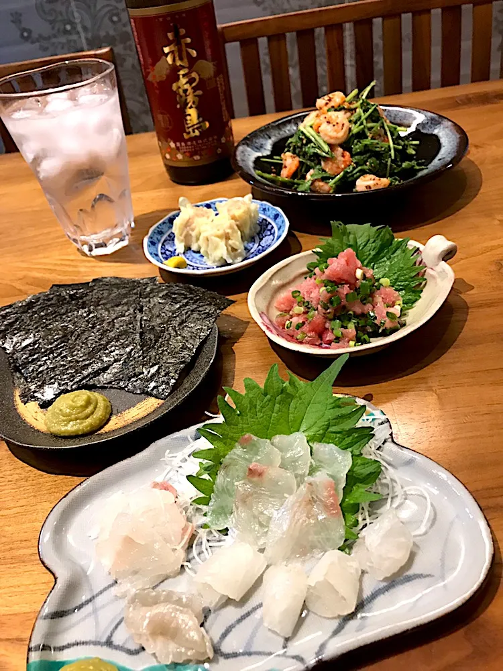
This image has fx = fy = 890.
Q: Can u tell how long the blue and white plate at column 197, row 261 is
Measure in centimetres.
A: approx. 12.1 cm
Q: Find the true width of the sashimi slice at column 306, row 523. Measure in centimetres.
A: approx. 3.9 cm
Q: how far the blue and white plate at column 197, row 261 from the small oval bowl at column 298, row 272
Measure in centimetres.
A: approx. 10.3 cm
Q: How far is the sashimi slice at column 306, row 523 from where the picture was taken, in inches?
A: approx. 20.1 in
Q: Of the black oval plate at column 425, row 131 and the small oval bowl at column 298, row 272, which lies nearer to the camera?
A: the small oval bowl
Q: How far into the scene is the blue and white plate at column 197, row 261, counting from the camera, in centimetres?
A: approx. 74.4 cm
